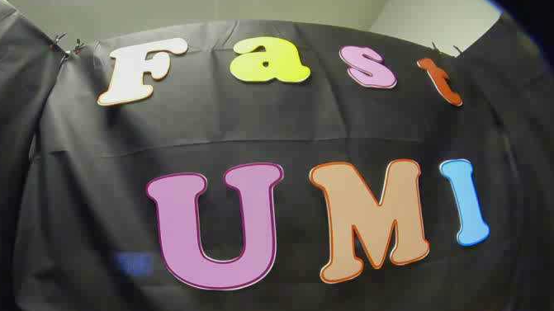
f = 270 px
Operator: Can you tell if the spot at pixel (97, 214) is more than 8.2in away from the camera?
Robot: Yes.
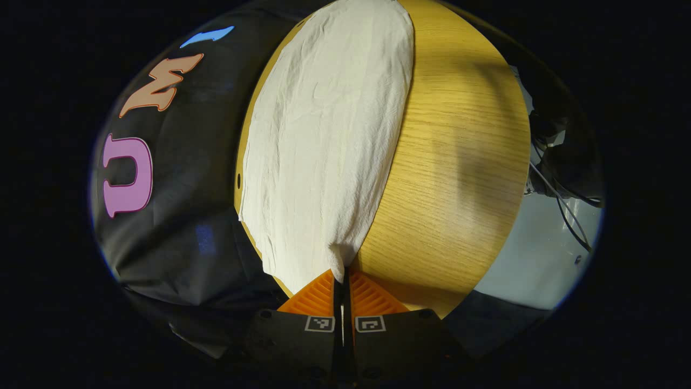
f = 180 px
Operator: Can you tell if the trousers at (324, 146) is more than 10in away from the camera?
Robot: No.
